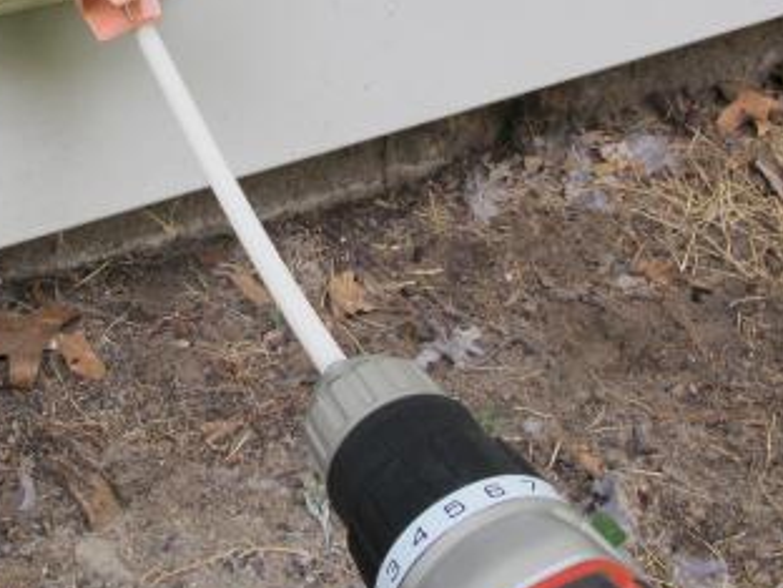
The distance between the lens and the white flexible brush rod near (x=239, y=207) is 53.7 centimeters.
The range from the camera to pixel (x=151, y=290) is 79.4 centimeters.
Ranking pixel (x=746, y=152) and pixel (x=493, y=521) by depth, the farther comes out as pixel (x=746, y=152).
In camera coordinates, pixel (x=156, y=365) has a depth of 75.0 centimeters.
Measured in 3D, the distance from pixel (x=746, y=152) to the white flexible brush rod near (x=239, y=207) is 54.2 centimeters.
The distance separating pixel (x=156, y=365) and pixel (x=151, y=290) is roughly 5.8 centimeters.
